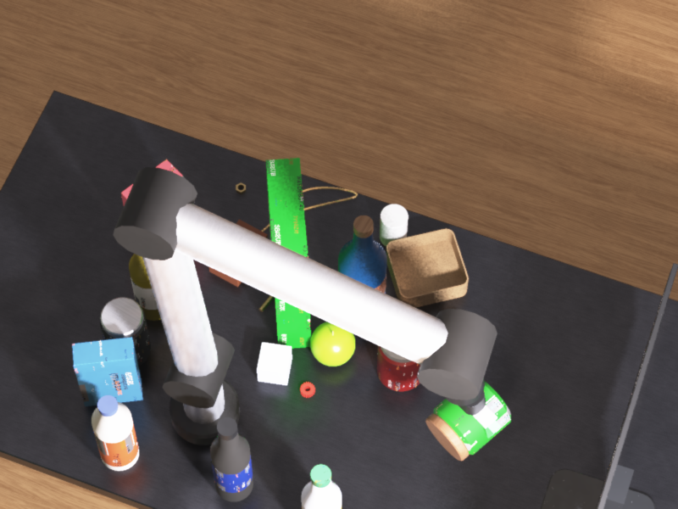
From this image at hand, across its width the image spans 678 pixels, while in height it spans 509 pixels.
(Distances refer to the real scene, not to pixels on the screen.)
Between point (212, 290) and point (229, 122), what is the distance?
1159 mm

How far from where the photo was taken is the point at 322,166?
434.7 centimetres

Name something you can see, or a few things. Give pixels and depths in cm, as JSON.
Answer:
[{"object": "box", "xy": [107, 370], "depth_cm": 308.7}]

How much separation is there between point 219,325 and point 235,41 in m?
1.369

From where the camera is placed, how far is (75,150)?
11.212 ft

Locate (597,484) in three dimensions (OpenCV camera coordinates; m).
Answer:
(0.404, 0.359, 3.126)

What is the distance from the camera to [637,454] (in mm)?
3160

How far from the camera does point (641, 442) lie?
3170mm

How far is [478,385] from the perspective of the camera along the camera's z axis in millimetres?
2621

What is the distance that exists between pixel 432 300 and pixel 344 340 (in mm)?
181

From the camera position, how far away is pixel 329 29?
14.805ft

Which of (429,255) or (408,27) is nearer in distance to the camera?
(429,255)

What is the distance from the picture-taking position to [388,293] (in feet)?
10.800

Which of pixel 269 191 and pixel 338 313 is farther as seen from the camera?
pixel 269 191

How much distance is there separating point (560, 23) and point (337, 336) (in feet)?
5.154

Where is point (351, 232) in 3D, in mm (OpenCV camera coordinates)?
(21, -38, 3345)

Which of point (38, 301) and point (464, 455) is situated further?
point (38, 301)

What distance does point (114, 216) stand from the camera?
335.8 cm
